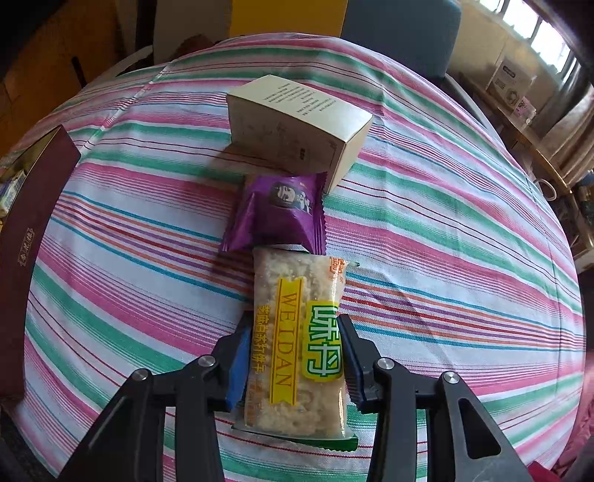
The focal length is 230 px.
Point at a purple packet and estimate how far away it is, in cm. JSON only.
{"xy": [279, 210], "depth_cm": 11.8}
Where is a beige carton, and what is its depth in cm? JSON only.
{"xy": [300, 128], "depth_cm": 12.7}
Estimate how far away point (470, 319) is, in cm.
13.5
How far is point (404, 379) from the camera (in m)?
0.065
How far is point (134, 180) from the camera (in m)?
0.151
